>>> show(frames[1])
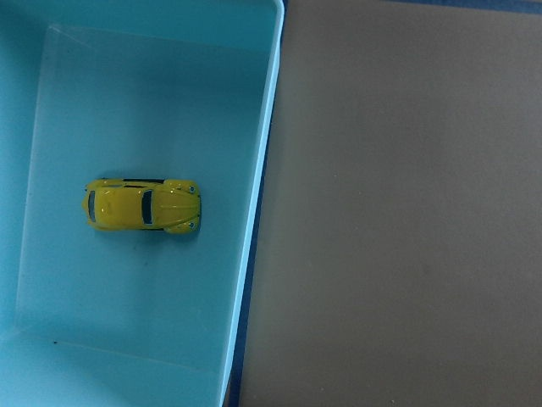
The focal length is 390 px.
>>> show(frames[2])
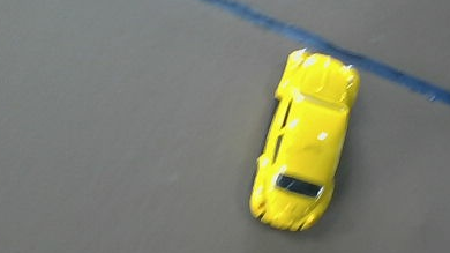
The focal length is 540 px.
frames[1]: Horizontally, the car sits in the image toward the left.
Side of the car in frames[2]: right.
